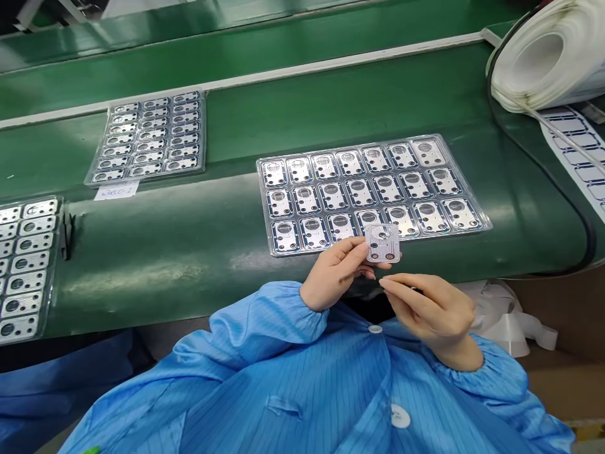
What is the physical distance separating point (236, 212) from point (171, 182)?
15.8 centimetres

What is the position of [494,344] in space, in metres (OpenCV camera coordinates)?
(0.243, 0.198, 0.257)

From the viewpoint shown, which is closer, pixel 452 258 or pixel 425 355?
pixel 425 355

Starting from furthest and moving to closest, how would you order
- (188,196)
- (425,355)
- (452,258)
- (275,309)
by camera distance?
(188,196) → (452,258) → (425,355) → (275,309)

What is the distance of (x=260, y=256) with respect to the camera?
0.312 meters

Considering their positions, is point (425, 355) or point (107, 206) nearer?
point (425, 355)

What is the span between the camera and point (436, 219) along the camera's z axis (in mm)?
302

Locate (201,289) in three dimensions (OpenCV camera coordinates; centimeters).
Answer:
(-15.5, 12.6, 30.2)

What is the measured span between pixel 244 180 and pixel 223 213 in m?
0.088

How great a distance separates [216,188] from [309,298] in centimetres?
28.9

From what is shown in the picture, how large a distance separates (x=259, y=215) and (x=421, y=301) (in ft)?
0.867

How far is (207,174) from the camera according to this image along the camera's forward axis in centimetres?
37.3

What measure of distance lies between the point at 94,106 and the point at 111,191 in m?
0.319

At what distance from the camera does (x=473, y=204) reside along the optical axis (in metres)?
0.308

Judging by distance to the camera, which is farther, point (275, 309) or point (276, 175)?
point (276, 175)

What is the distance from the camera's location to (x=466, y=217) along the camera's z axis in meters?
0.301

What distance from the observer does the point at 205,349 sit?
0.243m

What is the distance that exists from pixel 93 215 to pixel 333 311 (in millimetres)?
487

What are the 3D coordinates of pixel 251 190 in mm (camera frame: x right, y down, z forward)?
(-90, -84, 352)

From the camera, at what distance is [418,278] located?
21.4 cm

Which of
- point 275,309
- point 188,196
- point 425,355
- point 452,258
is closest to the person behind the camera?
point 275,309

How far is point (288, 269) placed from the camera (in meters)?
0.302

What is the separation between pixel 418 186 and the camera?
12.70 inches
